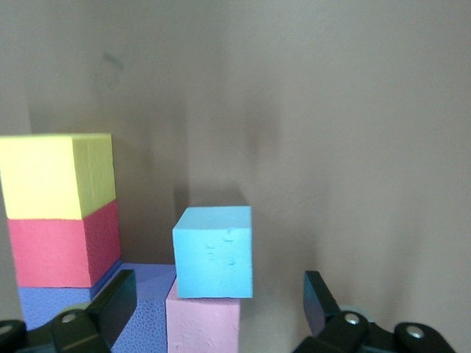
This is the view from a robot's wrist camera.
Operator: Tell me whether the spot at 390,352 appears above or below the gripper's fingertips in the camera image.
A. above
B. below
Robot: B
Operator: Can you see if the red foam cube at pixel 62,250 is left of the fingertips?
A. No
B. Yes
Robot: B
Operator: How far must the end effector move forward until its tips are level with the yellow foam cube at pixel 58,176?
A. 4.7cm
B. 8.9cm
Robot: A
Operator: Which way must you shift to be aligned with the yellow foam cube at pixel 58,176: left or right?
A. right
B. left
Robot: B
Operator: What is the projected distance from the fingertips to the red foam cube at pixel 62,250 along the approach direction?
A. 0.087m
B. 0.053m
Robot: B
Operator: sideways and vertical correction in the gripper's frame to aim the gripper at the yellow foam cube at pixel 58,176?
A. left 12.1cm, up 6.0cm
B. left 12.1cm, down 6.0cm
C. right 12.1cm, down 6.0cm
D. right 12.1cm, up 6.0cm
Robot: A
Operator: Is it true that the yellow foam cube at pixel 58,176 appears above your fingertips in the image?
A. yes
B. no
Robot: A
